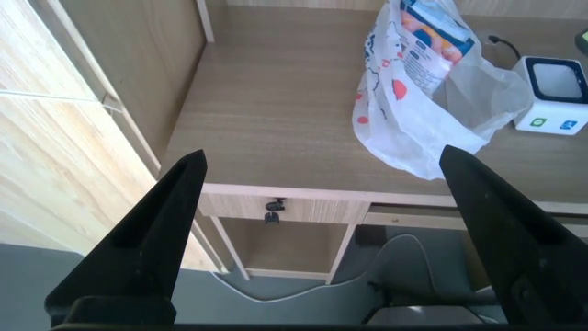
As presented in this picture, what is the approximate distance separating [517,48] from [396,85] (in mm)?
388

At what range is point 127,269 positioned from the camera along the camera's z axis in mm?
75

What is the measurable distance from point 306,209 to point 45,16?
0.378 m

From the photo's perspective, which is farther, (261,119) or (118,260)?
(261,119)

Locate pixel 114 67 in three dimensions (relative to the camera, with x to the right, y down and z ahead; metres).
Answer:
(-0.201, -0.121, 0.349)

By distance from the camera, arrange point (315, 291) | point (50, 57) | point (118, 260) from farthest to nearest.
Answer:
point (315, 291) → point (50, 57) → point (118, 260)

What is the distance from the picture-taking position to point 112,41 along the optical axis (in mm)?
341

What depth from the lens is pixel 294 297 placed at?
0.966 m

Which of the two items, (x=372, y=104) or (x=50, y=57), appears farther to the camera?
(x=372, y=104)

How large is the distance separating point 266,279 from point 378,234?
0.413m

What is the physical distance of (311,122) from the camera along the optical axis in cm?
46.7

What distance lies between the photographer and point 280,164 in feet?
1.390

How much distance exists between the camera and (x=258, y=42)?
580mm

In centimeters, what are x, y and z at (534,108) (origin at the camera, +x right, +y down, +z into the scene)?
(34.9, -9.4, 43.1)

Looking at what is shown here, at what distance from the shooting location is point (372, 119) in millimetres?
414

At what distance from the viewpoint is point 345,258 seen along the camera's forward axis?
40.46 inches

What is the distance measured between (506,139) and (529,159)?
0.137 ft

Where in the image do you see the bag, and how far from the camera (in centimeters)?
[414, 119], 37.6 centimeters
